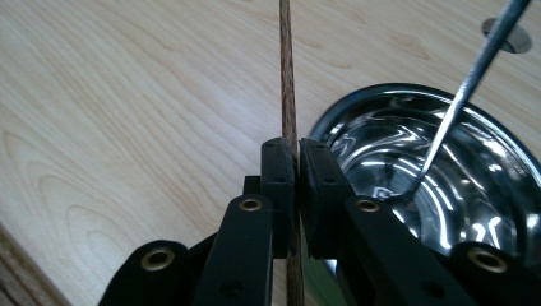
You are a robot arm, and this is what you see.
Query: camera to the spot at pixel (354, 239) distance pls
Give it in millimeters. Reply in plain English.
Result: Estimated at 68 millimetres.
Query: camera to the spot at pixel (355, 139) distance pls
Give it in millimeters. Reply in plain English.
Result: Close to 169 millimetres.
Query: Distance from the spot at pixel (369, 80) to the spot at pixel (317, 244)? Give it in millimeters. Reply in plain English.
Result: I'd say 189 millimetres.
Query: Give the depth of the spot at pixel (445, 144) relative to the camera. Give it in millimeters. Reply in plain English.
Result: Roughly 174 millimetres from the viewpoint.
